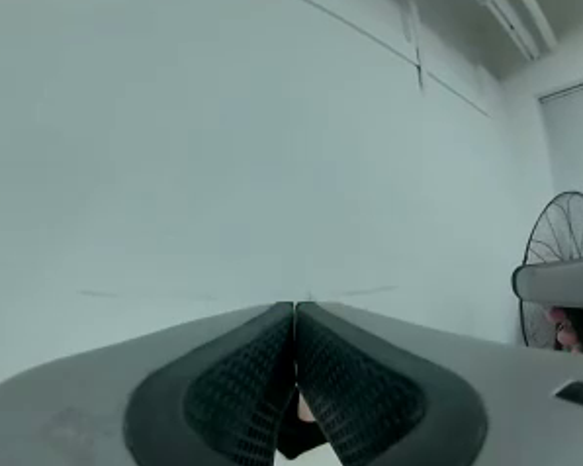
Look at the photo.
From the viewpoint of this photo, the point at (513, 85) is 1882 millimetres away.
From the viewpoint of this photo, the point at (380, 98) is 1085 millimetres away.
From the viewpoint of this photo, the point at (98, 122) is 568 millimetres away.
From the viewpoint of this photo, the point at (456, 318) is 1342 millimetres away.
From the viewpoint of this photo, the point at (261, 196) is 797 millimetres away.
From the viewpoint of this photo, the point at (255, 224) is 788 millimetres away.
